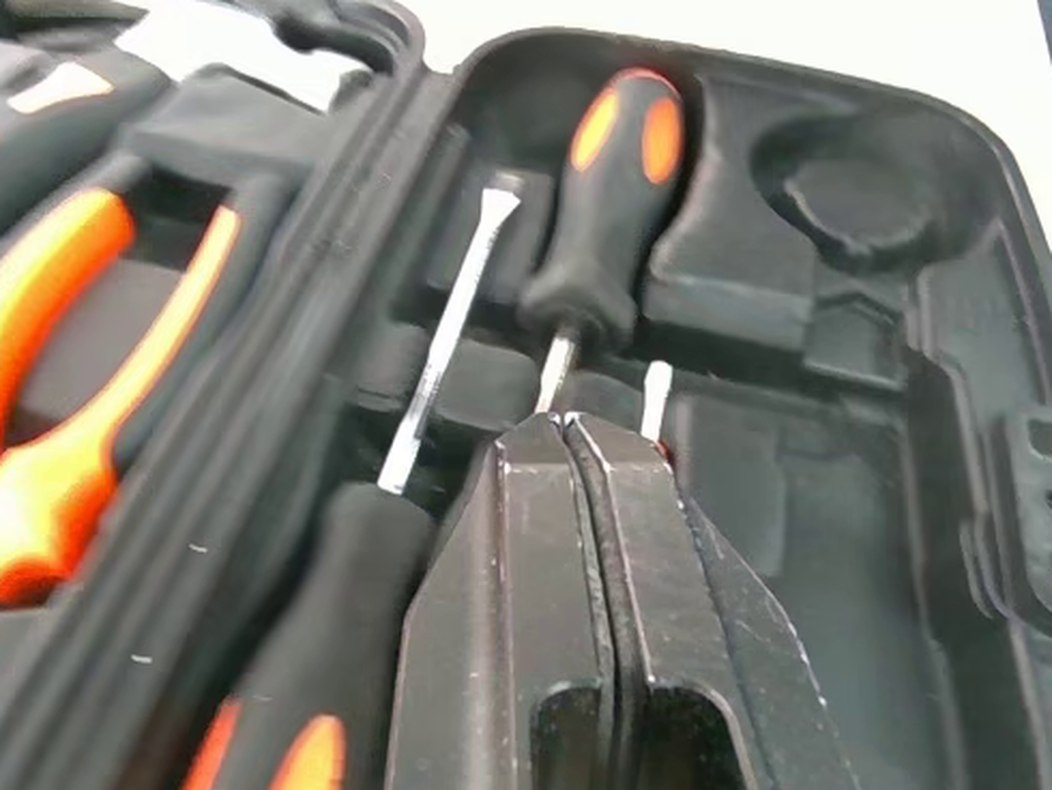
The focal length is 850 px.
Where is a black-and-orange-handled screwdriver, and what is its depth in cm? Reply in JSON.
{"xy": [621, 166], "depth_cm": 19.7}
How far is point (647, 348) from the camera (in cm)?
18.2
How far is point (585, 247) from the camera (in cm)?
18.0
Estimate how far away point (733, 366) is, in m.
0.181
